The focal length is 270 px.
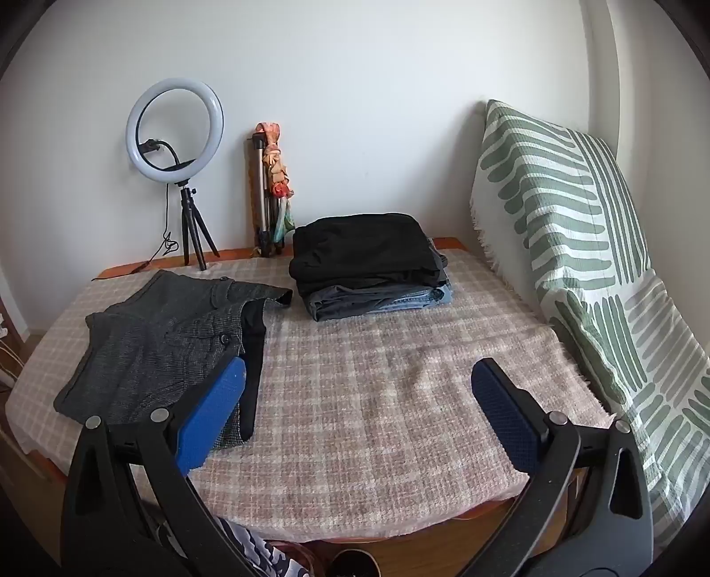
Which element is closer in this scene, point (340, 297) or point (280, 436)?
point (280, 436)

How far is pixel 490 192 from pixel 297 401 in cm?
58.7

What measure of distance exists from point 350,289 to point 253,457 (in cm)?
27.1

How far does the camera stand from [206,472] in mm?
213

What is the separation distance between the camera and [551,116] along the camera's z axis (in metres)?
0.561

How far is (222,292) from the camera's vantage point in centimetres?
48.5

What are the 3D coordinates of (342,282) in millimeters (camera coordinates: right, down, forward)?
(-20, 0, 418)

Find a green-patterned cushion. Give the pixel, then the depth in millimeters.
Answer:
(577, 249), 448 millimeters

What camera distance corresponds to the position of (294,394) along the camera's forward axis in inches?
12.59

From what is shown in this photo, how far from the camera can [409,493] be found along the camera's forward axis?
210mm

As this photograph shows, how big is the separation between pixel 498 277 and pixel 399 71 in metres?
0.543

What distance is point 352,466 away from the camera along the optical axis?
0.240 meters

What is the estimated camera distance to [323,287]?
42.2 centimetres

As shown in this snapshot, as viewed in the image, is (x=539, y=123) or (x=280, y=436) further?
(x=539, y=123)

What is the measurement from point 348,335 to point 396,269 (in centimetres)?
12.5

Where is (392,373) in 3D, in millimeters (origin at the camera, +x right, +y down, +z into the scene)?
(50, 122, 349)

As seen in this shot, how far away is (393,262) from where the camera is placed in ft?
1.406

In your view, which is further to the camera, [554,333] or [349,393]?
[554,333]
